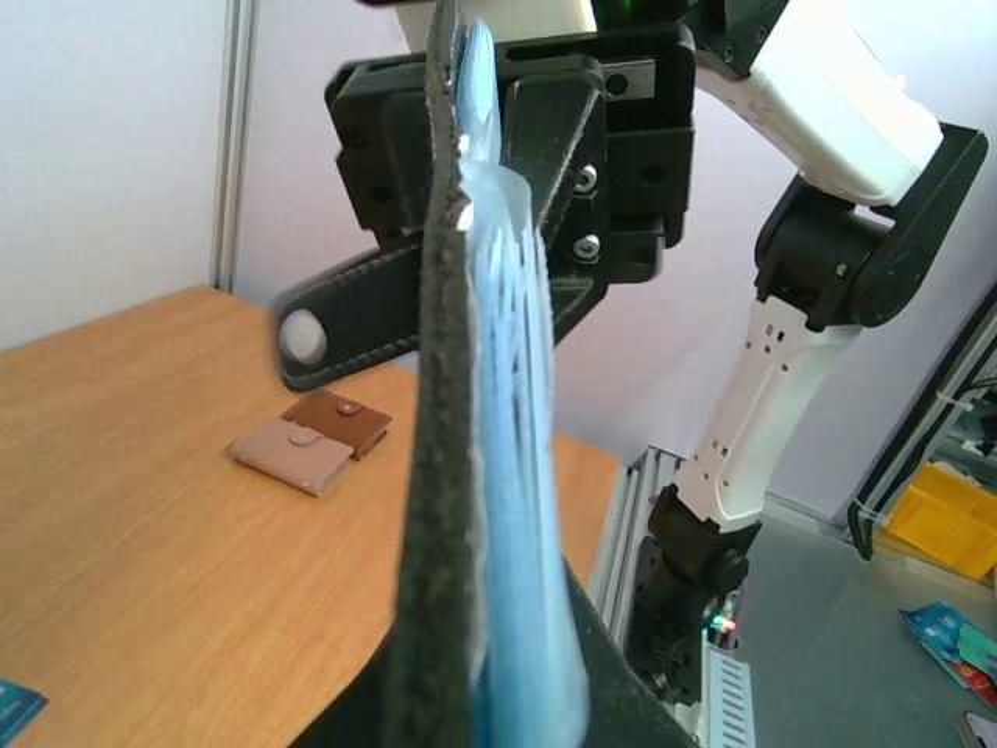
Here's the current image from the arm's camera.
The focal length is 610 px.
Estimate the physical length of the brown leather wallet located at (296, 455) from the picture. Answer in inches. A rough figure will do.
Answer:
4
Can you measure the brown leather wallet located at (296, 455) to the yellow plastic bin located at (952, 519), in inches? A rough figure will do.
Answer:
32
